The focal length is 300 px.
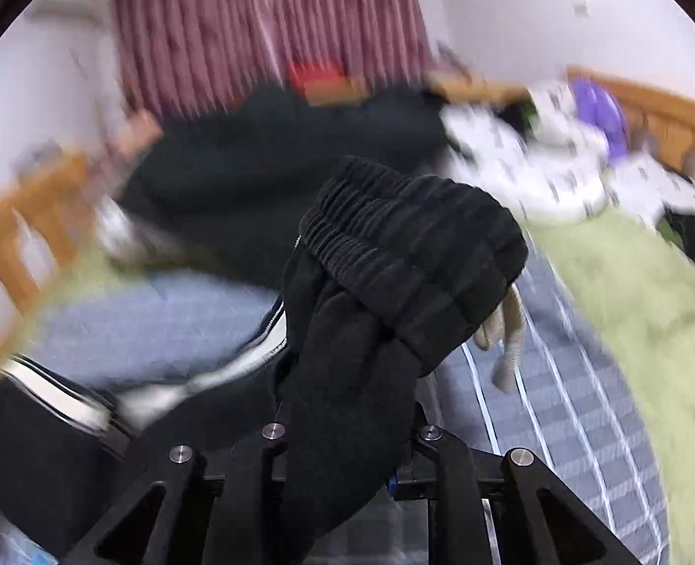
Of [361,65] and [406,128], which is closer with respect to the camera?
[406,128]

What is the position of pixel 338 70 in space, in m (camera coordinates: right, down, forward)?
(-0.070, -1.510, 1.772)

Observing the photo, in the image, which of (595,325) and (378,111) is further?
(378,111)

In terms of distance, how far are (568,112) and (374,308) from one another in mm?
1061

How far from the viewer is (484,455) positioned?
6.8cm

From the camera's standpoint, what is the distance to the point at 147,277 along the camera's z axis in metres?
0.45

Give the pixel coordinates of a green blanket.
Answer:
[642, 316]

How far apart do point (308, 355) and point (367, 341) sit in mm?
18

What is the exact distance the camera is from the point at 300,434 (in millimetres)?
72

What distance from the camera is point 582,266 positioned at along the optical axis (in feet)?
1.16

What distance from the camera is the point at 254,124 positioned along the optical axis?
39.9 centimetres

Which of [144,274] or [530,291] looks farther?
[144,274]

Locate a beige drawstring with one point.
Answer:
(509,335)

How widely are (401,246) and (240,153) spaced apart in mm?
388

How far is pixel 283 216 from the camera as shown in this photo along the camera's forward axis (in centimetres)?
37.6

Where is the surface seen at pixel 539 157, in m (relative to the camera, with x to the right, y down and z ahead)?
(0.494, -0.332, 0.626)

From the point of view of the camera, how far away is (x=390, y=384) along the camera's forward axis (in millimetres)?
79

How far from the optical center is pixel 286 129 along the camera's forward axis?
38.6 cm

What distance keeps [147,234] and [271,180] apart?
0.30 metres
